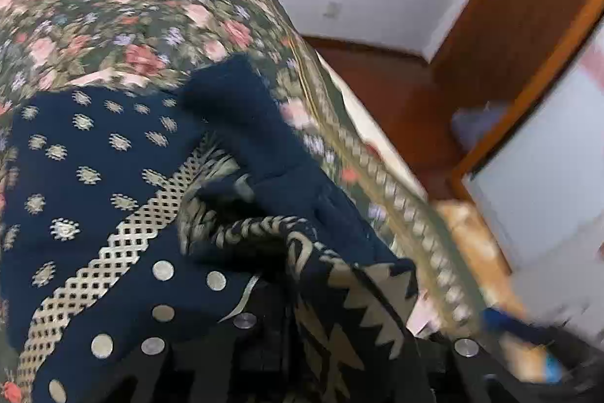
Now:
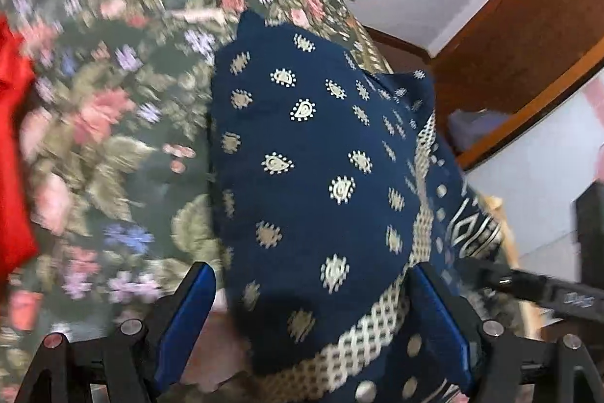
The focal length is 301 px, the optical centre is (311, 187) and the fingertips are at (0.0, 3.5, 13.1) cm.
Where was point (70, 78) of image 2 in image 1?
[1, 154]
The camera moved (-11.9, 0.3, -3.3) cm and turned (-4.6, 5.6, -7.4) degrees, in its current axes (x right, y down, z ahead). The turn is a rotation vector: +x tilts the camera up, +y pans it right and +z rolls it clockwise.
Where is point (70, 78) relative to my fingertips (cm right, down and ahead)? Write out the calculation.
Same point in image 1: (1, 154)
Lens distortion: too large to triangulate
Estimated depth ≈ 17.2 cm
Right of the camera ≈ -19.4 cm
Down from the camera ≈ -8.8 cm
Offset = (right, down, depth) − fingertips = (-19.4, -8.8, 17.2) − (0.0, 3.5, 13.1) = (-19.4, -12.3, 4.1) cm
Would closing now pinch that exact spot? no
